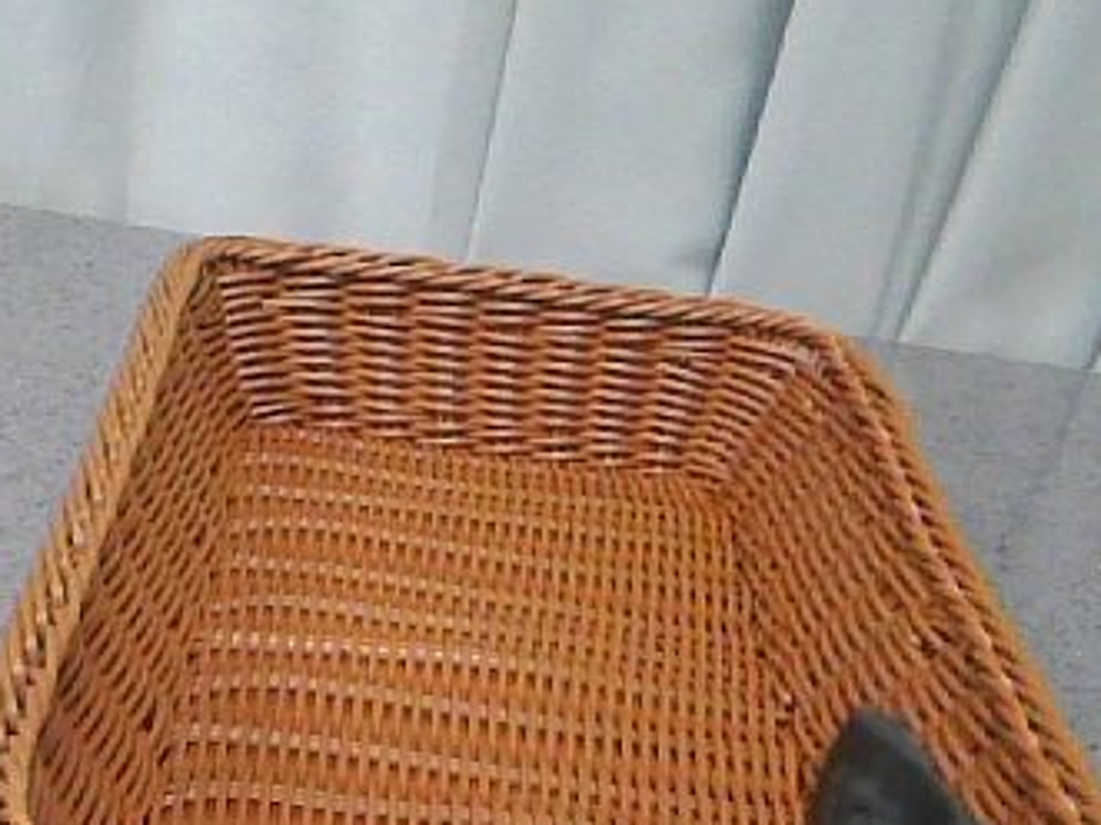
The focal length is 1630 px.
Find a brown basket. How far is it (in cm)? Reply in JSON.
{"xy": [467, 703], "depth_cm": 44.8}
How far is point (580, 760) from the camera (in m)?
0.433
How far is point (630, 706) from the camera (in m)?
0.458
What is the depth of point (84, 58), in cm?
72.0
